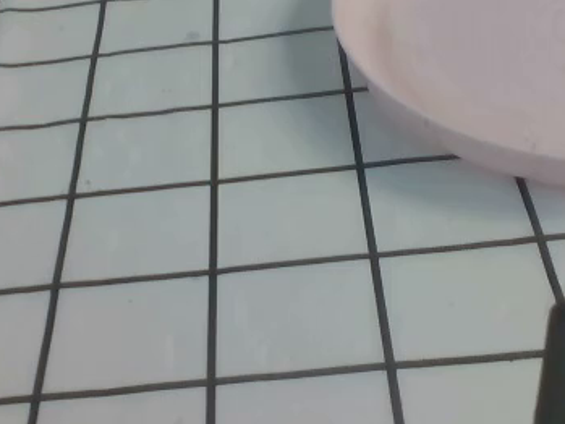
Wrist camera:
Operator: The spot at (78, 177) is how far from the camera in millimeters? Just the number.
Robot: 332
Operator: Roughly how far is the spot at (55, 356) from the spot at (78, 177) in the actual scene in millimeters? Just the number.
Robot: 75
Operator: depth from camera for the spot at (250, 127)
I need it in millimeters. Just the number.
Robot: 339
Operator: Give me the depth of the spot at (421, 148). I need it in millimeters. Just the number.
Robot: 320
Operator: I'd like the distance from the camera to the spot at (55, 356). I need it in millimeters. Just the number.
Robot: 279
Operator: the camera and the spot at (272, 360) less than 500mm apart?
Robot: yes
